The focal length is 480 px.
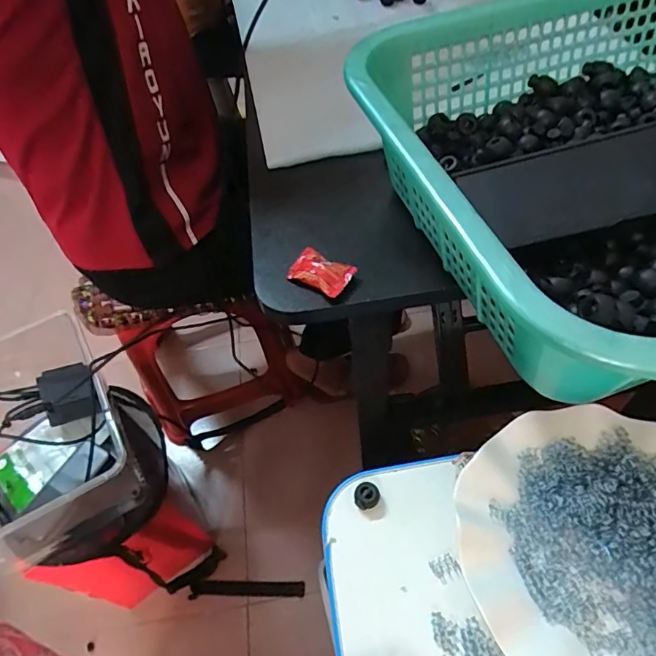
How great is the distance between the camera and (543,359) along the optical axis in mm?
254

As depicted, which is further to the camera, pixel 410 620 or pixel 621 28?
pixel 621 28

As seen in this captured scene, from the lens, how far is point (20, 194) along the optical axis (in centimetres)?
205.2

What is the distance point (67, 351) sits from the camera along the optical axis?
75.2cm

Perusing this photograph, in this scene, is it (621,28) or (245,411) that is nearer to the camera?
(621,28)

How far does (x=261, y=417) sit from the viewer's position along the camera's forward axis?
1127 millimetres

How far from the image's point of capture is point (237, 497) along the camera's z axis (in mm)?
1046

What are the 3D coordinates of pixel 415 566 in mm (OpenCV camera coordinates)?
(58, 157, 318)

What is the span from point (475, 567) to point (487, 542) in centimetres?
1.9

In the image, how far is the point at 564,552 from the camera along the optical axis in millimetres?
306

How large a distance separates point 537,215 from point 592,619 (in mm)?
245

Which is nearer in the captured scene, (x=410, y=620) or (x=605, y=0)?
(x=410, y=620)

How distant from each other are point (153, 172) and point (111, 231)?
10.9 centimetres

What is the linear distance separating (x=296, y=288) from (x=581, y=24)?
302 millimetres

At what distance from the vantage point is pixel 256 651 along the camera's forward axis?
0.884 metres

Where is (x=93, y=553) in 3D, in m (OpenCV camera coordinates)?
(-0.327, 0.314, 0.670)

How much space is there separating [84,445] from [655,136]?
0.730 metres

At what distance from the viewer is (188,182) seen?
2.028 feet

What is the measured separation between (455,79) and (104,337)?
0.647 metres

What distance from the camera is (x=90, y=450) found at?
67.5 cm

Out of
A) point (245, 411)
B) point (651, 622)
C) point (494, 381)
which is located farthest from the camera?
point (245, 411)

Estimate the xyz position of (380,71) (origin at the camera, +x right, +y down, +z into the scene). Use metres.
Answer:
(0.037, -0.179, 0.337)

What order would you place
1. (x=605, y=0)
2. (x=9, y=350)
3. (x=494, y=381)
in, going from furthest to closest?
(x=9, y=350) → (x=494, y=381) → (x=605, y=0)
